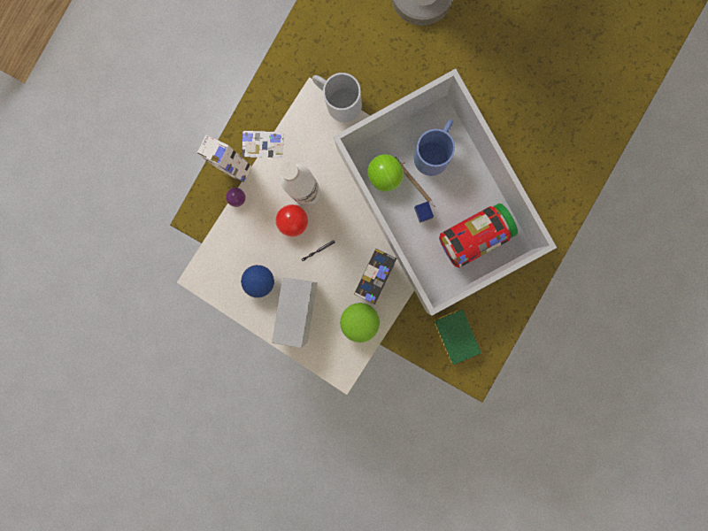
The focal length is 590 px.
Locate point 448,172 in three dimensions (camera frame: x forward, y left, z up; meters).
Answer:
(1.205, -0.193, 0.191)

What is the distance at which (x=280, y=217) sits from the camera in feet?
3.821

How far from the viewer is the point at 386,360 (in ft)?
6.157

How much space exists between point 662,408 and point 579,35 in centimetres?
121.9

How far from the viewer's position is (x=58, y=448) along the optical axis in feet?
6.284

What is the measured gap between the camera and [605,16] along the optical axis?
3.947ft

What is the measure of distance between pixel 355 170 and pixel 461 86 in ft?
0.823

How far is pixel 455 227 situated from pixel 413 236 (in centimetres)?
9.8

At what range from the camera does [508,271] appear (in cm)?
107.8

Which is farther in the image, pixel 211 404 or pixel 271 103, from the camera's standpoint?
pixel 211 404

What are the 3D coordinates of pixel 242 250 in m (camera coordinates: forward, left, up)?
(1.222, 0.233, 0.032)

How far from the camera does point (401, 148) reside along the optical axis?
1.210 metres

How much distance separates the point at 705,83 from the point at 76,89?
203.1cm

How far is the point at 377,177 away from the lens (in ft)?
3.753

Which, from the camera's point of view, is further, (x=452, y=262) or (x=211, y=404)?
(x=211, y=404)

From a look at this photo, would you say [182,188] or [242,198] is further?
[182,188]

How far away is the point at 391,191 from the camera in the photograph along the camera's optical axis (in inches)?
47.59

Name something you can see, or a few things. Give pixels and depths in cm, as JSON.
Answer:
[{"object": "mug", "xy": [341, 96], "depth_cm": 121.8}, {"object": "sponge", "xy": [457, 336], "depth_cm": 116.7}, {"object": "ball", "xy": [257, 280], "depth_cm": 115.2}]
